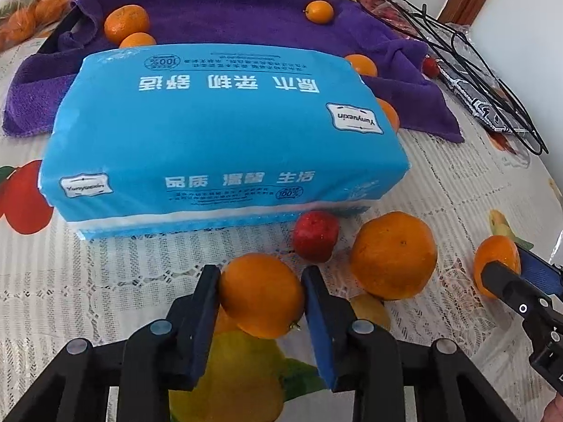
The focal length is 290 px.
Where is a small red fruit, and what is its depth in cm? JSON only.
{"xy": [317, 229], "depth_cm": 12.9}
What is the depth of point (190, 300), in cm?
9.2
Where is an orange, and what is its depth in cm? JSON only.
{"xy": [395, 252], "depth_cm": 11.3}
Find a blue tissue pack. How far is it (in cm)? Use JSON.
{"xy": [168, 137], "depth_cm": 9.4}
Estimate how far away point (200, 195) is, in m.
0.106
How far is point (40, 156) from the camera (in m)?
0.144
